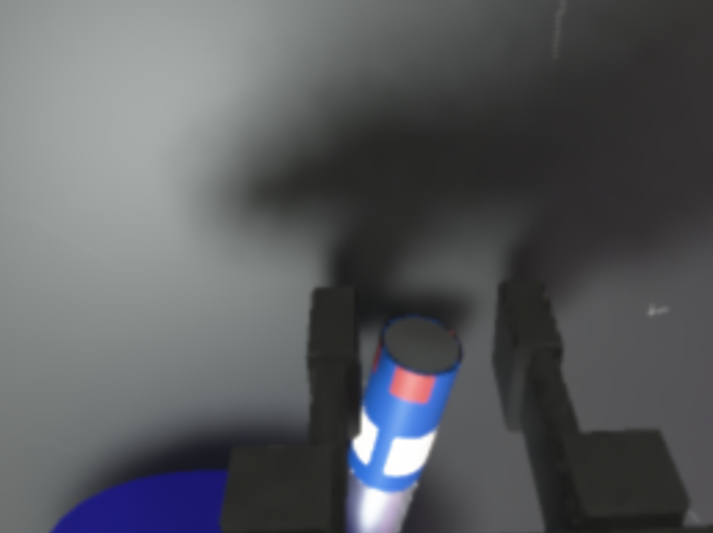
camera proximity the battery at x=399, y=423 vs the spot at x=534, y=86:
spot at x=534, y=86
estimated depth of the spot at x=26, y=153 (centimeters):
14.0
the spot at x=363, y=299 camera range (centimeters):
16.1
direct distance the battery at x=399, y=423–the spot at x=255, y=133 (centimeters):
6.9
